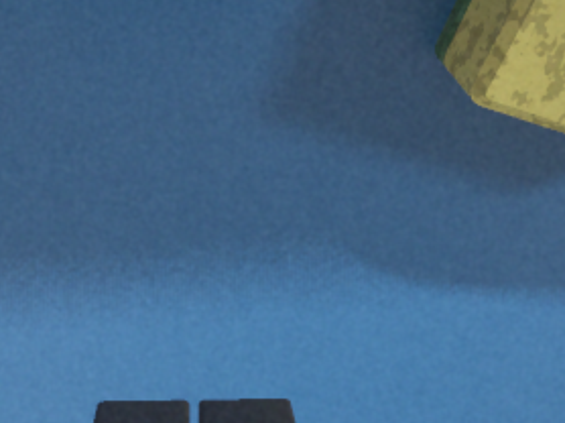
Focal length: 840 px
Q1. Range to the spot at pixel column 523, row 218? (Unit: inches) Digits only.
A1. 7.7

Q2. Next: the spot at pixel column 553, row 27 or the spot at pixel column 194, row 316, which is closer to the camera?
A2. spot at pixel column 553, row 27

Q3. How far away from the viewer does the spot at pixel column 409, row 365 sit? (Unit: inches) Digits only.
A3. 8.4

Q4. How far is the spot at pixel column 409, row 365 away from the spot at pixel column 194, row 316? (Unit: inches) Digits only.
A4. 2.2

